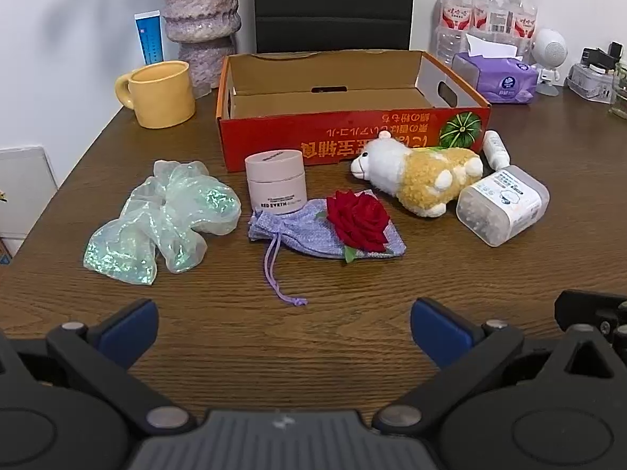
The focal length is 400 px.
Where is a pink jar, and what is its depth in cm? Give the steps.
Position in the image: (276, 183)
Edge pixels: (247, 186), (305, 178)
Size in pixels = sqrt((305 - 247)^2 + (186 - 178)^2) = 59 px
Actual size: about 5.5 cm
Distance = focal length * actual size / size in pixels = 400 * 5.5 / 59 = 37.3 cm
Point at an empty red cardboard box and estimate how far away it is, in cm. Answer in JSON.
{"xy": [343, 144], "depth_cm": 45.5}
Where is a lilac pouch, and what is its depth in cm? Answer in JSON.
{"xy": [306, 232], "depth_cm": 34.9}
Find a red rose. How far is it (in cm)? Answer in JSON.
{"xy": [359, 219], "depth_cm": 32.6}
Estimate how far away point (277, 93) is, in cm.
64.3
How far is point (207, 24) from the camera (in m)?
0.603
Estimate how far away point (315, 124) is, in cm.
43.4
